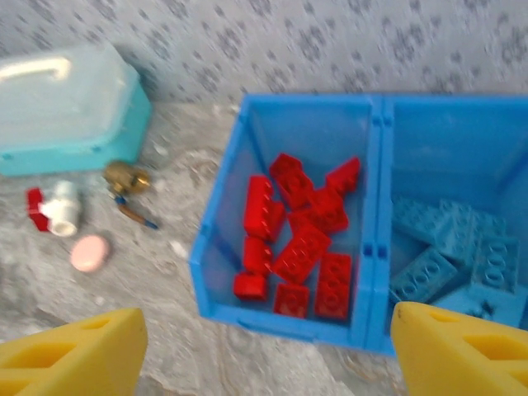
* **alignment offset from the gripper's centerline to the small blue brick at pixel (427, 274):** right by 16 cm, down by 13 cm
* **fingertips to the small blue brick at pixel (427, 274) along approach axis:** 18 cm
